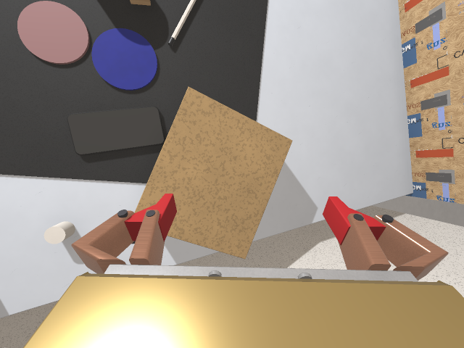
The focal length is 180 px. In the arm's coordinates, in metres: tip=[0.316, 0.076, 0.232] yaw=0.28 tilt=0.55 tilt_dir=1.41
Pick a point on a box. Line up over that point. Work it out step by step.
Box: at (216, 174)
Where the gripper would land: (213, 180)
Gap right in the picture ≈ 0.005 m
Gap up in the picture ≈ 0.009 m
Picture right, in the arm's axes = (cos(yaw), sin(yaw)) = (cos(0.28), sin(0.28)) = (0.961, 0.276)
Picture up, in the arm's axes = (-sin(yaw), cos(yaw)) = (-0.276, 0.961)
Move = gap right * picture right + gap up * picture up = 0.005 * (0.961, 0.276) + 0.009 * (-0.276, 0.961) = (0.002, 0.010) m
Target = tip + move = (0.316, 0.076) + (0.002, 0.010) = (0.318, 0.086) m
Distance to move = sqrt(0.002^2 + 0.010^2) = 0.010 m
Lined up to begin with (within 0.02 m)? 0.010 < 0.02, so yes
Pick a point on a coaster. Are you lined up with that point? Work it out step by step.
Coaster: at (124, 59)
Where the gripper would land: (213, 180)
Gap right in the picture ≈ -0.146 m
Gap up in the picture ≈ 0.204 m
Picture right, in the arm's axes = (cos(yaw), sin(yaw)) = (cos(0.28), sin(0.28)) = (0.961, 0.276)
Picture up, in the arm's axes = (-sin(yaw), cos(yaw)) = (-0.276, 0.961)
Move = gap right * picture right + gap up * picture up = -0.146 * (0.961, 0.276) + 0.204 * (-0.276, 0.961) = (-0.197, 0.156) m
Target = tip + move = (0.316, 0.076) + (-0.197, 0.156) = (0.119, 0.232) m
Distance to move = sqrt((-0.197)^2 + 0.156^2) = 0.251 m
Lined up (within 0.02 m)? 0.251 >= 0.02, so no
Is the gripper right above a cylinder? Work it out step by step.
Cylinder: at (59, 232)
Where the gripper would land: (213, 180)
Gap right in the picture ≈ -0.238 m
Gap up in the picture ≈ -0.086 m
Picture right, in the arm's axes = (cos(yaw), sin(yaw)) = (cos(0.28), sin(0.28)) = (0.961, 0.276)
Picture up, in the arm's axes = (-sin(yaw), cos(yaw)) = (-0.276, 0.961)
Move = gap right * picture right + gap up * picture up = -0.238 * (0.961, 0.276) + (-0.086) * (-0.276, 0.961) = (-0.205, -0.148) m
Target = tip + move = (0.316, 0.076) + (-0.205, -0.148) = (0.111, -0.072) m
Distance to move = sqrt((-0.205)^2 + (-0.148)^2) = 0.253 m
Lined up (within 0.02 m)? 0.253 >= 0.02, so no
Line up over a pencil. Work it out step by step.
Pencil: at (181, 22)
Where the gripper would land: (213, 180)
Gap right in the picture ≈ -0.051 m
Gap up in the picture ≈ 0.280 m
Picture right, in the arm's axes = (cos(yaw), sin(yaw)) = (cos(0.28), sin(0.28)) = (0.961, 0.276)
Picture up, in the arm's axes = (-sin(yaw), cos(yaw)) = (-0.276, 0.961)
Move = gap right * picture right + gap up * picture up = -0.051 * (0.961, 0.276) + 0.280 * (-0.276, 0.961) = (-0.126, 0.255) m
Target = tip + move = (0.316, 0.076) + (-0.126, 0.255) = (0.190, 0.331) m
Distance to move = sqrt((-0.126)^2 + 0.255^2) = 0.284 m
Lined up to begin with (within 0.02 m)? 0.284 >= 0.02, so no
